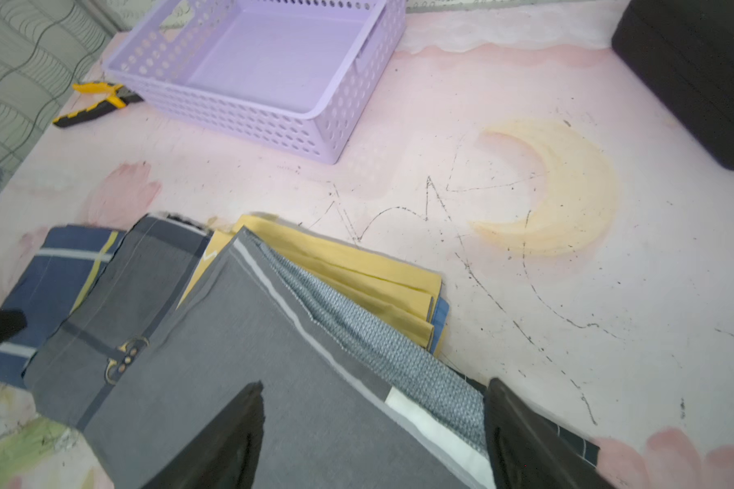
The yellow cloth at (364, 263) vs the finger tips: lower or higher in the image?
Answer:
higher
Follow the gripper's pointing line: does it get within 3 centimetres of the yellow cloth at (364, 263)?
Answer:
nope
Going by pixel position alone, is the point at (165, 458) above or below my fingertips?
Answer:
below
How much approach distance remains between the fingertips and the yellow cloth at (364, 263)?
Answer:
approx. 16.7 centimetres
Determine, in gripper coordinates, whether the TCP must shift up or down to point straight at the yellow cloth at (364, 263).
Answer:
down
